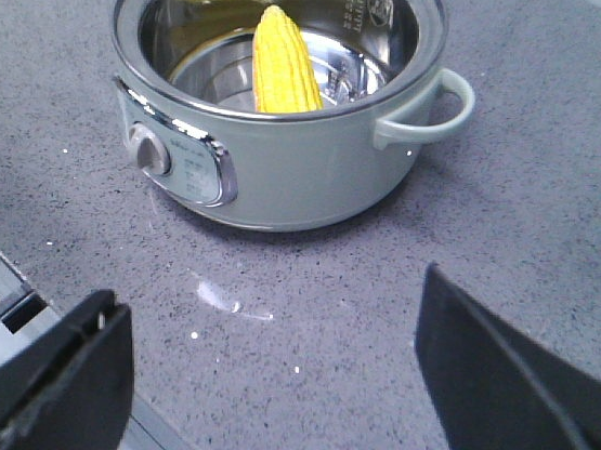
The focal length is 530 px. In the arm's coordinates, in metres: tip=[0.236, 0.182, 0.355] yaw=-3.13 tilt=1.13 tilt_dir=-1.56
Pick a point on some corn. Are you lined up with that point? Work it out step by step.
Corn: at (287, 88)
Spot straight below the gripper: below the image
Error right in the image: about 0.014 m
Error up in the image: about 0.256 m
Image right, in the arm's axes = (cos(yaw), sin(yaw)) = (cos(-3.13), sin(-3.13)) = (-1.000, -0.012)
Image up, in the arm's axes = (-sin(yaw), cos(yaw)) = (0.012, -1.000)
Move = error right * image right + error up * image up = 0.014 * (-1.000, -0.012) + 0.256 * (0.012, -1.000) = (-0.011, -0.256) m
Goal = tip + move = (0.236, 0.182) + (-0.011, -0.256) = (0.225, -0.074) m
Length of the move = sqrt((-0.011)^2 + (-0.256)^2) = 0.256 m
Lined up (within 0.02 m)? 0.256 >= 0.02, so no
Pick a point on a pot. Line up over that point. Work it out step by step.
Pot: at (250, 169)
Spot straight below the gripper: below the image
Error right in the image: about -0.013 m
Error up in the image: about 0.180 m
Image right, in the arm's axes = (cos(yaw), sin(yaw)) = (cos(-3.13), sin(-3.13)) = (-1.000, -0.012)
Image up, in the arm's axes = (-sin(yaw), cos(yaw)) = (0.012, -1.000)
Move = error right * image right + error up * image up = -0.013 * (-1.000, -0.012) + 0.180 * (0.012, -1.000) = (0.015, -0.180) m
Goal = tip + move = (0.236, 0.182) + (0.015, -0.180) = (0.251, 0.002) m
Length of the move = sqrt(0.015^2 + (-0.180)^2) = 0.181 m
Lined up before moving (within 0.02 m)? 0.181 >= 0.02, so no
